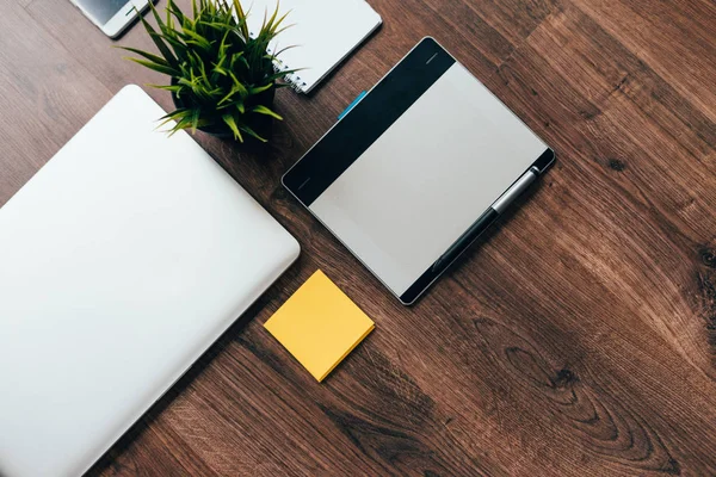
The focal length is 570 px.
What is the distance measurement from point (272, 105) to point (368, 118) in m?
0.12

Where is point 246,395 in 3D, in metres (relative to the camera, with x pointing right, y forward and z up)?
(-0.14, 0.73, -0.20)

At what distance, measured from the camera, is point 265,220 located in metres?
0.70

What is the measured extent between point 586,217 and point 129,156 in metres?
0.58

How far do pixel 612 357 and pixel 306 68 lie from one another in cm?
54

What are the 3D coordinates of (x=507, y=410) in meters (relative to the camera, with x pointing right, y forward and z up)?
(0.19, 0.72, -0.22)

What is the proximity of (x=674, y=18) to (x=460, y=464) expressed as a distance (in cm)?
64

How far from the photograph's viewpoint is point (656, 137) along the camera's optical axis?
74 cm

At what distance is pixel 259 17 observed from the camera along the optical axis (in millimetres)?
734

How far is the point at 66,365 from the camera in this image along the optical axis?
2.22 feet

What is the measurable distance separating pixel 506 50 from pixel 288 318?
451mm

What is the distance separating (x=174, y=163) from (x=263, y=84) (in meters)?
0.16

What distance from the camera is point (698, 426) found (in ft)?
2.36

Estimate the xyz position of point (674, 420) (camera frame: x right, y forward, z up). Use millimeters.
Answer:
(399, 719, -229)

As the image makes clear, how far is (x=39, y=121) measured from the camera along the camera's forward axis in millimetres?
760

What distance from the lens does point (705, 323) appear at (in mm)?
729

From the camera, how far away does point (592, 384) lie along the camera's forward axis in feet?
2.38

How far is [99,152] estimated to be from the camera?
2.29 ft
